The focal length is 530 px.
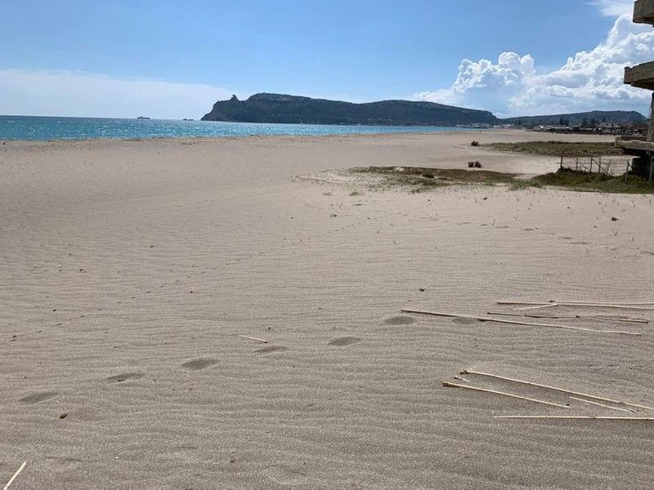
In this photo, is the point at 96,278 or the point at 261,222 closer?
the point at 96,278

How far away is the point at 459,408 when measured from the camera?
3.31 meters

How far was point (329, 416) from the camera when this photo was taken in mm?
3307

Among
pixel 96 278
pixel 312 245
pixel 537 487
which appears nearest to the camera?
pixel 537 487

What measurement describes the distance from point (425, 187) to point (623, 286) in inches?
398

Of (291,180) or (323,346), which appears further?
(291,180)

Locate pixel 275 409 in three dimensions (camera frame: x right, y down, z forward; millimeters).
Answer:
(-335, 1064, 3414)

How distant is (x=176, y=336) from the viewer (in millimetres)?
4805

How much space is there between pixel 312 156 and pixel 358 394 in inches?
1092

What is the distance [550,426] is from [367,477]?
117 centimetres

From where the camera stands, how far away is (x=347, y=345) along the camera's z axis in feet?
14.5

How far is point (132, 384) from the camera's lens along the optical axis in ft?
12.7

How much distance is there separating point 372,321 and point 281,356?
1060mm

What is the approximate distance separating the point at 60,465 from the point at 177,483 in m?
0.72

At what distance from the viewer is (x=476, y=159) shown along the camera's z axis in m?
31.6

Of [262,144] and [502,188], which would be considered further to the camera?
[262,144]

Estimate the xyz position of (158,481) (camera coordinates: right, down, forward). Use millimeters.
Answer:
(-871, 1221, 2729)

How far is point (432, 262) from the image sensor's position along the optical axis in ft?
22.9

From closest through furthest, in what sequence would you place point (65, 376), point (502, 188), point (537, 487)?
point (537, 487) → point (65, 376) → point (502, 188)

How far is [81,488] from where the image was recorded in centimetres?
270

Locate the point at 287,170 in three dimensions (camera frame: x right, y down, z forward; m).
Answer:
(-1.66, -3.12, 22.08)

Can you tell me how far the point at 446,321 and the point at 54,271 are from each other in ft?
18.1

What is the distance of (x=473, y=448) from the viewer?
290 centimetres
